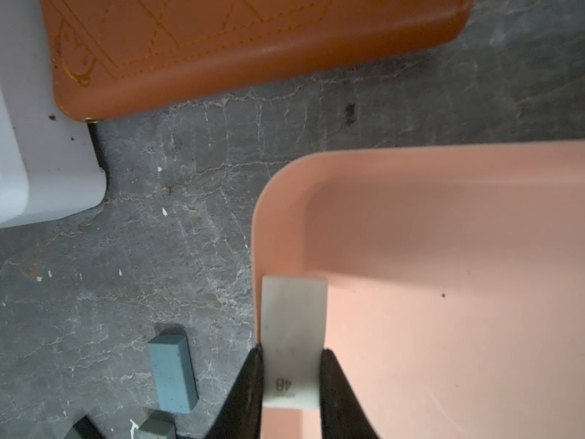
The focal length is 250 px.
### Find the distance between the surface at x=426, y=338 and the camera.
The surface at x=426, y=338 has a depth from the camera of 11.8 cm.

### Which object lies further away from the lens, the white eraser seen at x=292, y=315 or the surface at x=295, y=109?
Given the white eraser seen at x=292, y=315 and the surface at x=295, y=109, the farther one from the lens is the surface at x=295, y=109.

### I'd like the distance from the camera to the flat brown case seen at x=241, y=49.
The camera is separated from the flat brown case seen at x=241, y=49 by 9.9 cm.

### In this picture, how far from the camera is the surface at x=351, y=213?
From the lens, the surface at x=351, y=213 is about 12.1 cm away.

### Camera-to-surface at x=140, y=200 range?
Measured from the camera, the surface at x=140, y=200 is 15.9 cm away.

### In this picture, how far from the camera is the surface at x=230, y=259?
Looking through the camera, the surface at x=230, y=259 is about 14.7 cm away.

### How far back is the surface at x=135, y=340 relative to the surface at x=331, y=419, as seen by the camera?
Seen from the camera, the surface at x=135, y=340 lies further off than the surface at x=331, y=419 by about 11.2 cm.

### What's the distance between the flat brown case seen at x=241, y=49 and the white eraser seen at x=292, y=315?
The 3D distance between the flat brown case seen at x=241, y=49 and the white eraser seen at x=292, y=315 comes to 9.8 cm.

